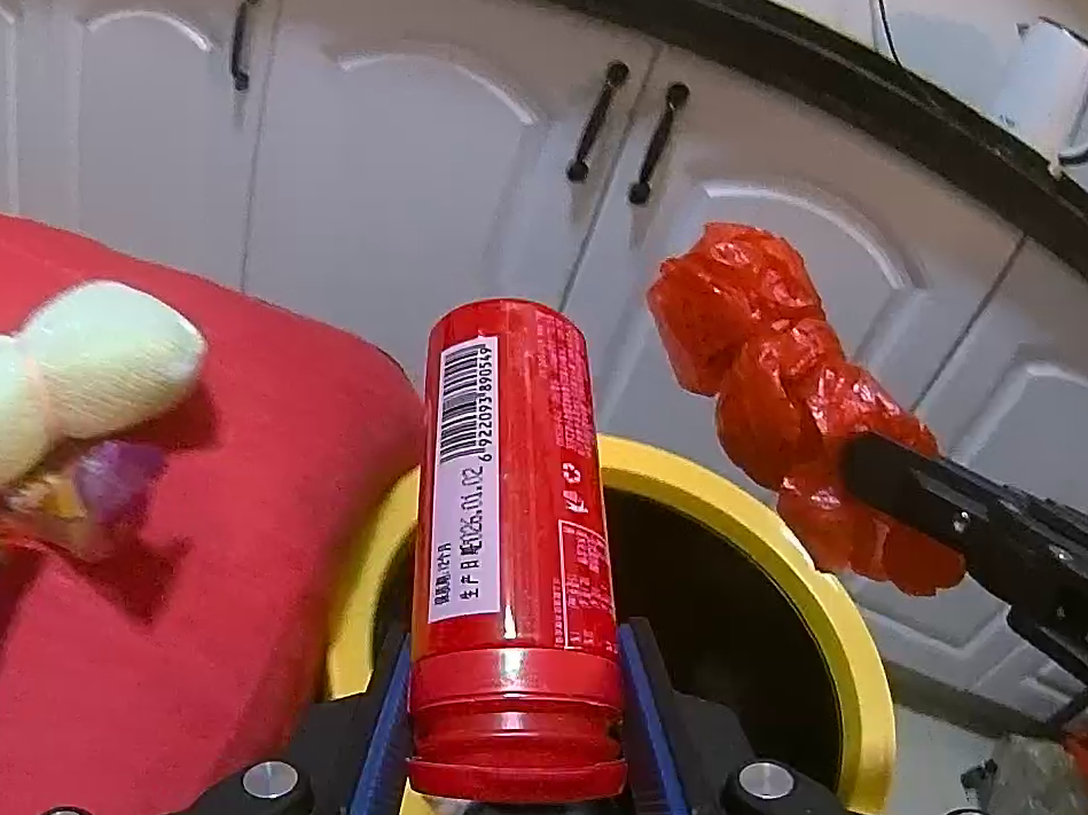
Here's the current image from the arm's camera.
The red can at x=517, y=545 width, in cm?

roughly 3.2 cm

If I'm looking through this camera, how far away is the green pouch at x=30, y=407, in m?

roughly 0.187 m

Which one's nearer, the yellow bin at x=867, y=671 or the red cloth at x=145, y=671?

the red cloth

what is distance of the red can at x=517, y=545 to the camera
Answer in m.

roughly 0.109 m

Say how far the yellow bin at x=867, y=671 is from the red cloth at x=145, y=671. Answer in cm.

roughly 32.3 cm

